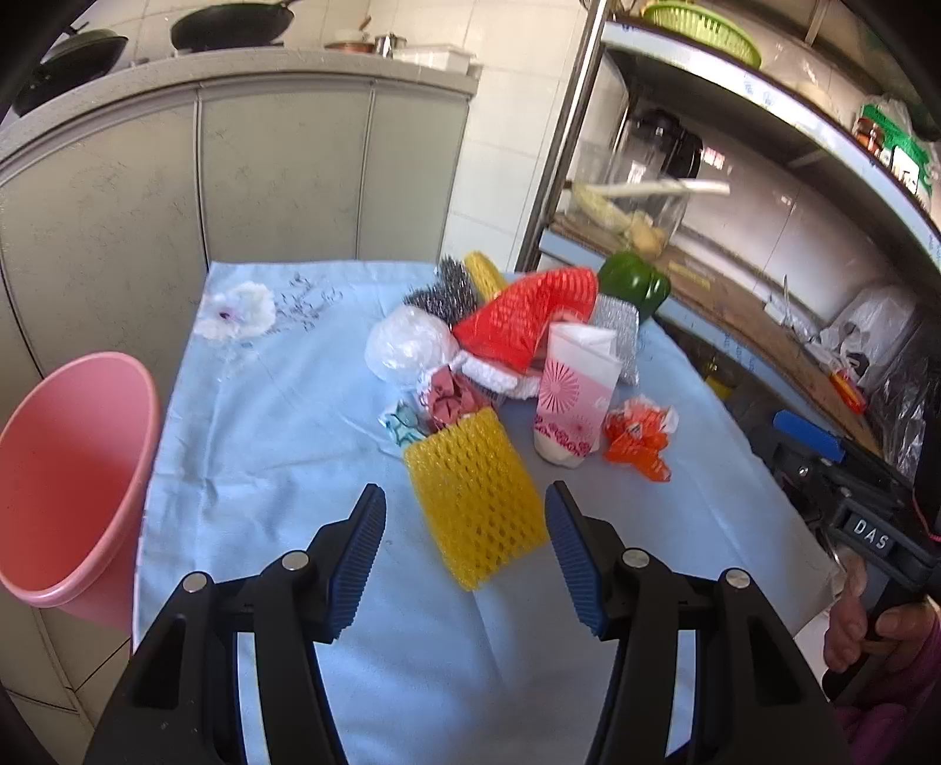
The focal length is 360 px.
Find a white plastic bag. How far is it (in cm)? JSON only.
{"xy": [410, 343], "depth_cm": 22.9}
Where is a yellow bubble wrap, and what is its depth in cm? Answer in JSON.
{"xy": [475, 489], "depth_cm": 16.1}
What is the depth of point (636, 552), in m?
0.08
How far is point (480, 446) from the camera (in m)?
0.16
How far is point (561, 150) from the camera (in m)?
0.45
